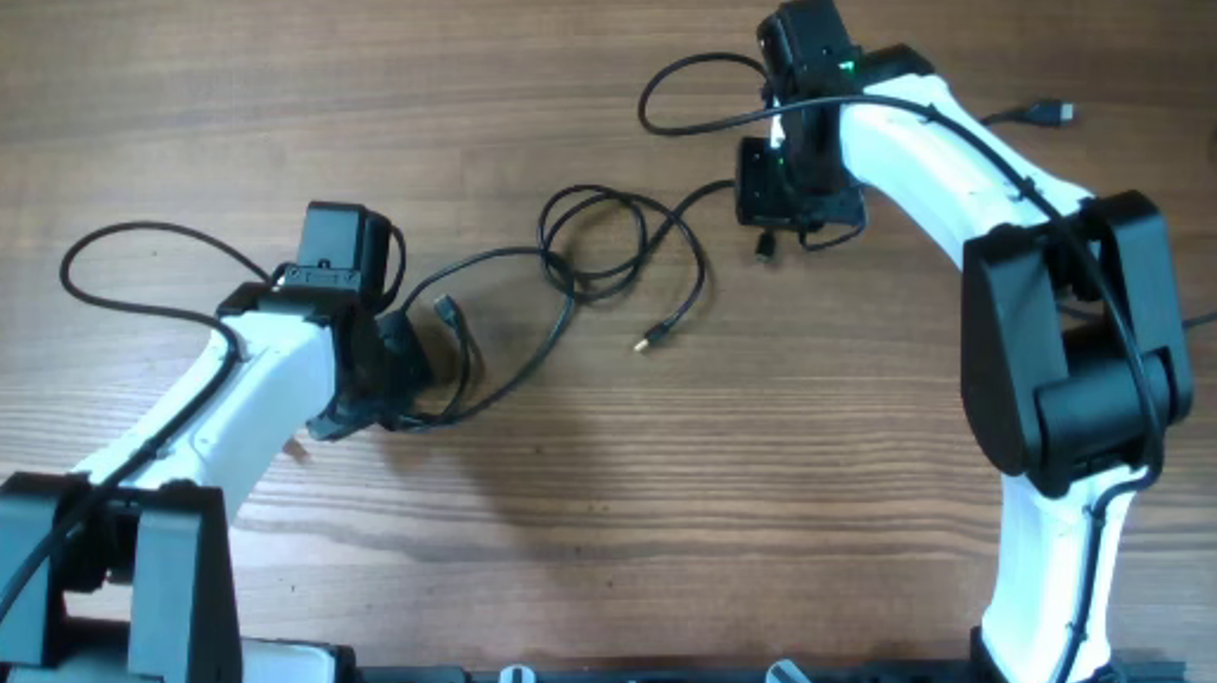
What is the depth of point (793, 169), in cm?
81.4
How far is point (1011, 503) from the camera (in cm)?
59.9
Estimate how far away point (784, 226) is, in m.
0.873
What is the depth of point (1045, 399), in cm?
51.8
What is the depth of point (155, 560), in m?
0.437
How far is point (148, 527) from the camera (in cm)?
43.7
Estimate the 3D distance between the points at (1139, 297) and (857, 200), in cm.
36.5
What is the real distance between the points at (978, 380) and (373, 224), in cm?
40.9
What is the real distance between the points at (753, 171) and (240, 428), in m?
0.475
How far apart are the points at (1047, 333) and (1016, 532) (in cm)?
15.3
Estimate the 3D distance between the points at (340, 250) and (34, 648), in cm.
33.1
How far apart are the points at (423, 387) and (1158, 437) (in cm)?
49.8
